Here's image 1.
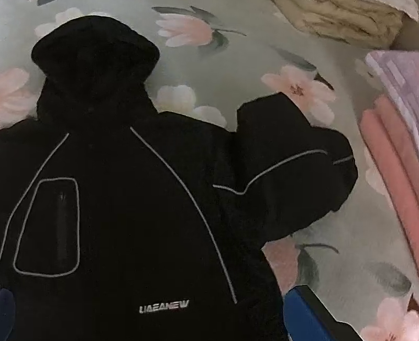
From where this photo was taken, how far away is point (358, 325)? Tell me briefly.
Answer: The camera depth at point (358, 325) is 52.8 cm.
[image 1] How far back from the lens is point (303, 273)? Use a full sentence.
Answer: Seen from the camera, point (303, 273) lies at a depth of 55.5 cm.
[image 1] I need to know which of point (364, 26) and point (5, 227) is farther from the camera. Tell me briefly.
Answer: For point (364, 26) versus point (5, 227), the deeper object is point (364, 26).
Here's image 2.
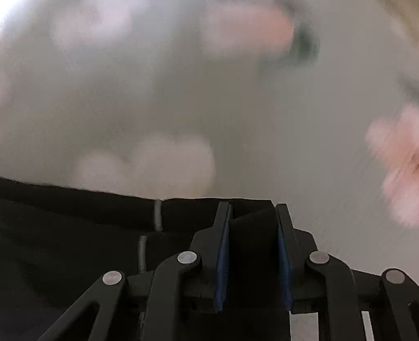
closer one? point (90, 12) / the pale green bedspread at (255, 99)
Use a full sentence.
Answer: Between point (90, 12) and the pale green bedspread at (255, 99), the one more in the foreground is the pale green bedspread at (255, 99).
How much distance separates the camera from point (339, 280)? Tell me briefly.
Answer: The z-distance from the camera to point (339, 280) is 6.3 cm.
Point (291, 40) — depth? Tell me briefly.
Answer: The camera's distance to point (291, 40) comes out to 36.7 cm.
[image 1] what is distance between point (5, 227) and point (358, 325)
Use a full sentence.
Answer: The actual distance between point (5, 227) and point (358, 325) is close to 66.2 cm.
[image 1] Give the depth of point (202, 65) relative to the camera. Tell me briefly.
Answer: The camera sees point (202, 65) at a depth of 77.3 cm.
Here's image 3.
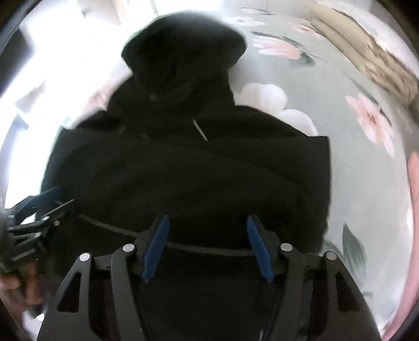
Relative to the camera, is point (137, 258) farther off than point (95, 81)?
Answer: No.
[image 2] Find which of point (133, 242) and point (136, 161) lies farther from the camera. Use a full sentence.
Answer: Seen from the camera, of point (133, 242) and point (136, 161) the further one is point (136, 161).
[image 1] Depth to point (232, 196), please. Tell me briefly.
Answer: The z-distance from the camera to point (232, 196) is 56.4 cm.
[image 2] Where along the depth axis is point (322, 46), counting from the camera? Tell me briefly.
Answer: In camera coordinates, point (322, 46) has a depth of 36.3 cm.
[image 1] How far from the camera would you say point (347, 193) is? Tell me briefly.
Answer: In camera coordinates, point (347, 193) has a depth of 64.9 cm.
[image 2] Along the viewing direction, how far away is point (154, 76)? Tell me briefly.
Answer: The camera sees point (154, 76) at a depth of 33.1 cm.
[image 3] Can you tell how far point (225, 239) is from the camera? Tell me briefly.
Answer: The z-distance from the camera to point (225, 239) is 13.0 cm.
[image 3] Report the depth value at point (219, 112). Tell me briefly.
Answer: Point (219, 112) sits 23.7 cm from the camera.
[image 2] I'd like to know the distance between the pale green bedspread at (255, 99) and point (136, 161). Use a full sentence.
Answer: Measured point to point, the pale green bedspread at (255, 99) and point (136, 161) are 17.0 cm apart.
